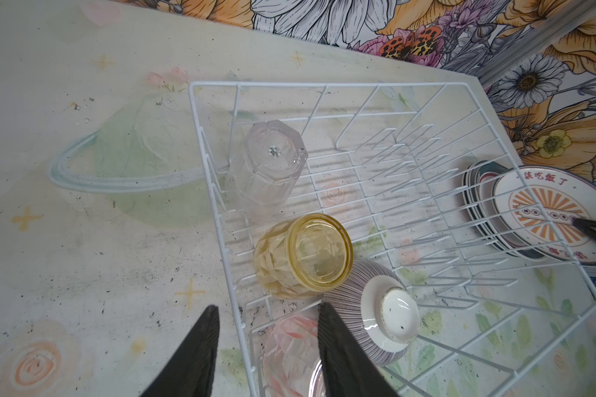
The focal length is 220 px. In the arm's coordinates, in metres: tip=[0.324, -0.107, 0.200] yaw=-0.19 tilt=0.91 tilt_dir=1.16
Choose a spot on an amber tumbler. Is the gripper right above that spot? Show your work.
Amber tumbler: pixel (304, 255)
Going straight down, the gripper lands at: (223, 305)
Error right in the picture ≈ 0.054 m
Error up in the picture ≈ 0.038 m
Picture right, in the arm's axes = (cos(yaw), sin(yaw)) = (cos(-0.19), sin(-0.19)) = (0.982, -0.189)
Picture up, in the arm's axes = (-sin(yaw), cos(yaw)) = (0.189, 0.982)
Move = error right × picture right + error up × picture up = 0.054 × (0.982, -0.189) + 0.038 × (0.189, 0.982) = (0.060, 0.027) m
Goal = tip + move = (0.324, -0.107) + (0.060, 0.027) = (0.384, -0.080) m
Length of the move = √(0.060² + 0.027²) = 0.066 m
Lined up (within 0.02 m)? 0.066 ≥ 0.02, so no
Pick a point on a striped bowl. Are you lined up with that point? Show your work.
Striped bowl: pixel (383, 316)
Going straight down, the gripper lands at: (223, 305)
Error right in the picture ≈ 0.153 m
Error up in the picture ≈ -0.009 m
Picture right, in the arm's axes = (cos(yaw), sin(yaw)) = (cos(-0.19), sin(-0.19)) = (0.982, -0.189)
Picture up, in the arm's axes = (-sin(yaw), cos(yaw)) = (0.189, 0.982)
Move = error right × picture right + error up × picture up = 0.153 × (0.982, -0.189) + (-0.009) × (0.189, 0.982) = (0.149, -0.038) m
Goal = tip + move = (0.324, -0.107) + (0.149, -0.038) = (0.473, -0.145) m
Length of the move = √(0.149² + (-0.038)²) = 0.154 m
Lined up (within 0.02 m)? 0.154 ≥ 0.02, so no
